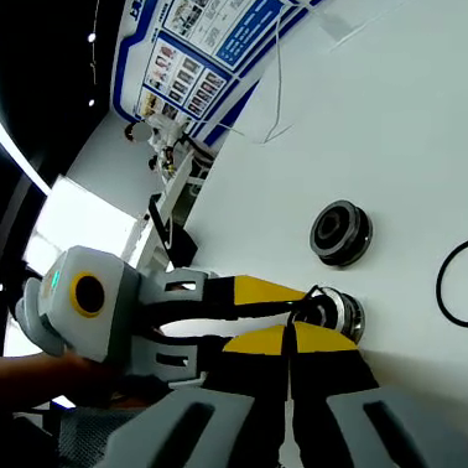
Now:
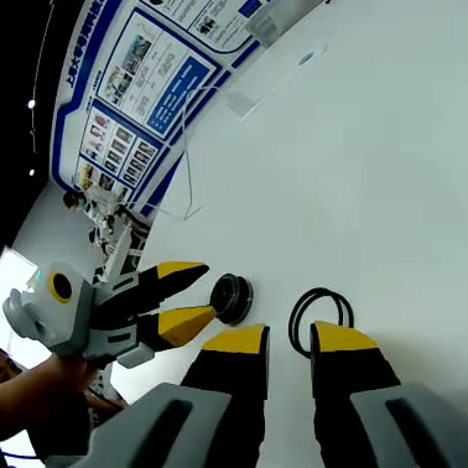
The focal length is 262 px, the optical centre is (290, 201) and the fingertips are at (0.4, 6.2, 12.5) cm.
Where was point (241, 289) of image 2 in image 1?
[361, 223]
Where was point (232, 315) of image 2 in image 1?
[345, 254]
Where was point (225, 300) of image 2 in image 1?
[339, 234]
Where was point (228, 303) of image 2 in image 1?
[343, 238]
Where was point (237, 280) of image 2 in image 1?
[356, 210]
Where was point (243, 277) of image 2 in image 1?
[361, 209]
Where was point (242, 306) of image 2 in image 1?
[359, 245]
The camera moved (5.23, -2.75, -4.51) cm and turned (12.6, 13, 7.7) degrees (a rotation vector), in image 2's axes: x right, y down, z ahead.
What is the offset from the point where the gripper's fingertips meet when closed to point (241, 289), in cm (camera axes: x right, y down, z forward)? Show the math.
Same point in image 1: (361, 223)
Lens distortion: small
Corrected for the turn = (361, 223) rotated by (-12.6, -13, -7.7) degrees = (308, 275)
Disparity in x = 308 - 241 = 67 px
Pixels from centre = 308 - 290 = 18 px
Depth = (focal length · move right - pixels from centre · move ahead) / disparity = (262 · 5.23 - 18 · (-4.51)) / 67 = (1370.26 - (-81.18)) / 67 = 1451.44 / 67 = 21.7 cm
Right of the camera ≈ -4.2 cm
Down from the camera ≈ 7.7 cm
From the fingertips = (right, down, depth) - fingertips = (-4.2, 7.7, 21.7) - (0.4, 6.2, 12.5) = (-4.6, 1.5, 9.2) cm
Between the fingers? no
